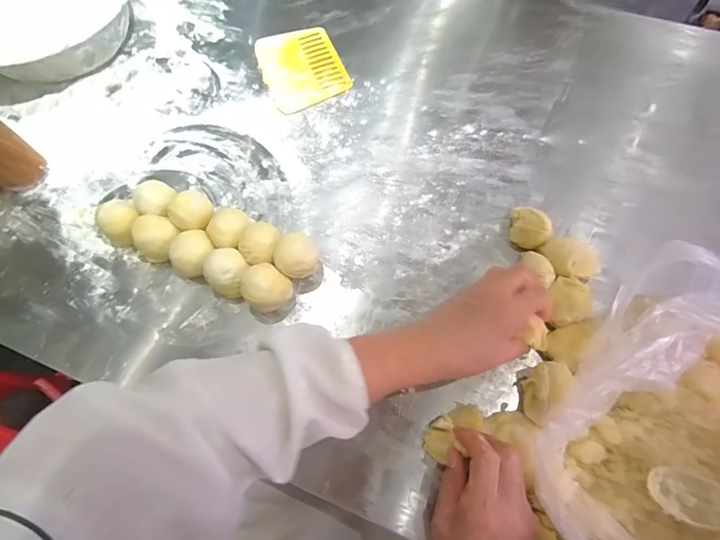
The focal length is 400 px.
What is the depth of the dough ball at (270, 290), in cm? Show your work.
Edges: (239, 288), (293, 288)
Actual span ≈ 5.9 cm
Span in pixels = 293 − 239 = 54 px
Distance from the camera = focal length × actual span / span in pixels = 400 × 5.9 / 54 = 43.7 cm
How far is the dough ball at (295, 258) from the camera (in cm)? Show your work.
Edges: (295, 232), (295, 279)
Actual span ≈ 5.3 cm
Span in pixels = 279 − 232 = 47 px
Distance from the camera = focal length × actual span / span in pixels = 400 × 5.3 / 47 = 45.1 cm
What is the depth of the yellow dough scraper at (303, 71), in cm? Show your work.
Edges: (286, 32), (317, 104)
Actual span ≈ 11.8 cm
Span in pixels = √((317 − 286)² + (104 − 32)²) = 78 px
Distance from the camera = focal length × actual span / span in pixels = 400 × 11.8 / 78 = 60.5 cm
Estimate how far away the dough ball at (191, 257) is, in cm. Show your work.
Edges: (191, 230), (191, 278)
Actual span ≈ 5.6 cm
Span in pixels = 278 − 230 = 48 px
Distance from the camera = focal length × actual span / span in pixels = 400 × 5.6 / 48 = 46.7 cm
